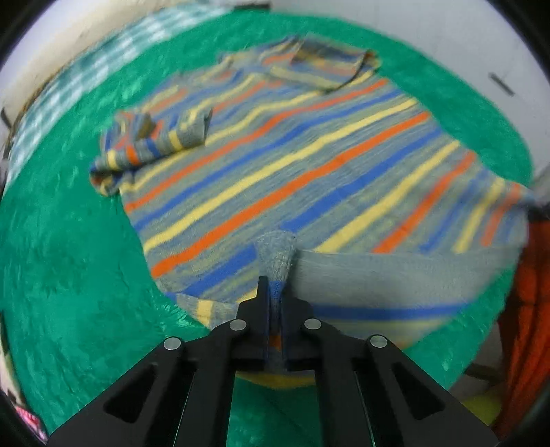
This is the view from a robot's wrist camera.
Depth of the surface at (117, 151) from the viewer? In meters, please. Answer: 0.172 meters
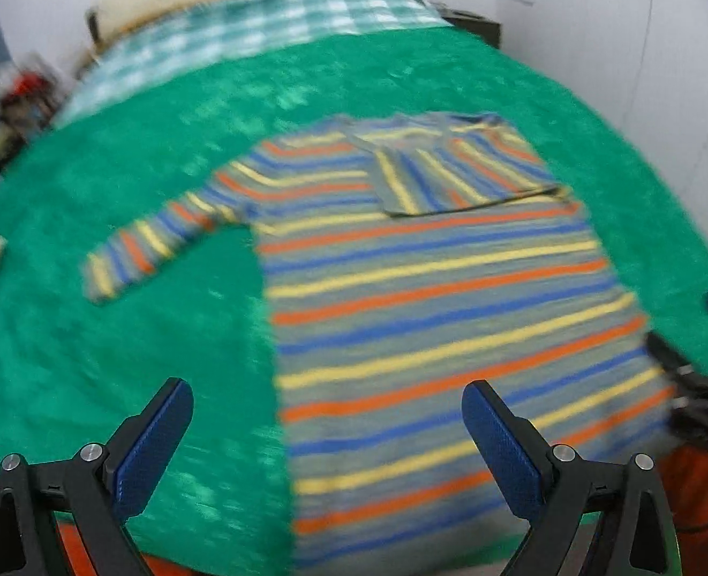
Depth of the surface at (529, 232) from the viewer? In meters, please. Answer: 0.318 meters
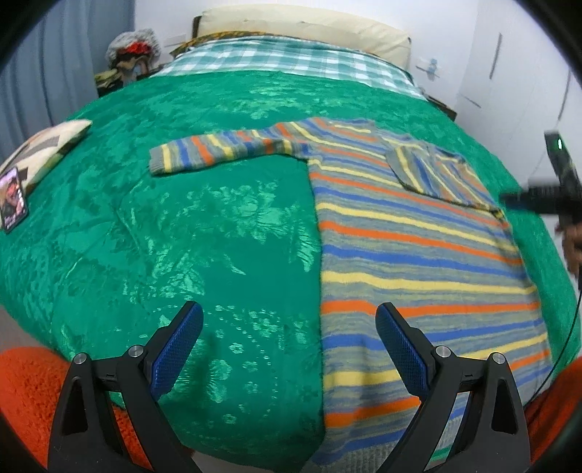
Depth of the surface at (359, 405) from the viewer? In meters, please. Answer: 0.112 meters
